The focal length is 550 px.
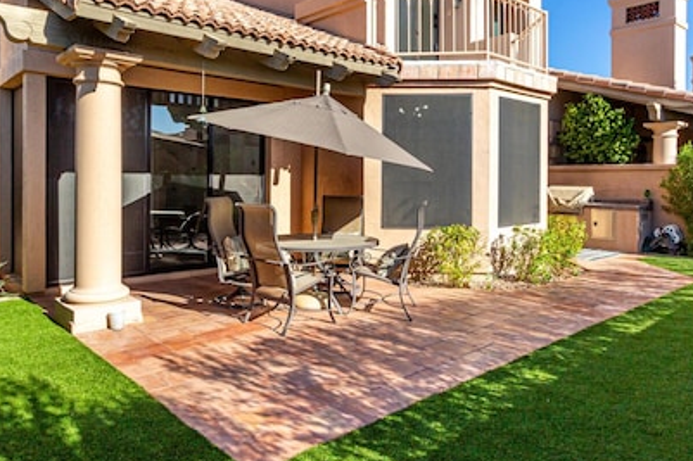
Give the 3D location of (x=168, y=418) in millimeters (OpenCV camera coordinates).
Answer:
(-1329, 1391, 4139)

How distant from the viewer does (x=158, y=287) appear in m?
8.65

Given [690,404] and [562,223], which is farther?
[562,223]

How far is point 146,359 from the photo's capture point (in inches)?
211

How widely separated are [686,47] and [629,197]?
31.7ft

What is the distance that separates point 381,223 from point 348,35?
4136mm

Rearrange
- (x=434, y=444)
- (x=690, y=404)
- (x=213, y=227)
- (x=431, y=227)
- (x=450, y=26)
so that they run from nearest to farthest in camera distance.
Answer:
(x=434, y=444)
(x=690, y=404)
(x=213, y=227)
(x=431, y=227)
(x=450, y=26)

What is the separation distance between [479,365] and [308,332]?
199 cm

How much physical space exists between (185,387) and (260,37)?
15.0ft

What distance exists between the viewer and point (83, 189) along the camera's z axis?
6.31 meters

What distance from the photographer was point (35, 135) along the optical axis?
8025mm

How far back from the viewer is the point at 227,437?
3920 mm

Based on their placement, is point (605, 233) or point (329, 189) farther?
point (605, 233)

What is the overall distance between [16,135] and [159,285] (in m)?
3.41

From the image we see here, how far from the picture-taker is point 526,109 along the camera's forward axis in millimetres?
10088

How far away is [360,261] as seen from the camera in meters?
7.71

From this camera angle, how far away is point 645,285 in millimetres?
9714

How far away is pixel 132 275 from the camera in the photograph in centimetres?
912

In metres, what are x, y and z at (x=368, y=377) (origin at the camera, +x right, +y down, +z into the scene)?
(0.20, 1.33, 5.11)

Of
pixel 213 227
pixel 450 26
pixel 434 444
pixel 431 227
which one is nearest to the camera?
pixel 434 444

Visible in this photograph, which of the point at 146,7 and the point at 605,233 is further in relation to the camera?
the point at 605,233

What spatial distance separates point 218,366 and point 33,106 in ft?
17.8

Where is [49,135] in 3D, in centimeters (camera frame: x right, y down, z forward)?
(-464, -149, 828)
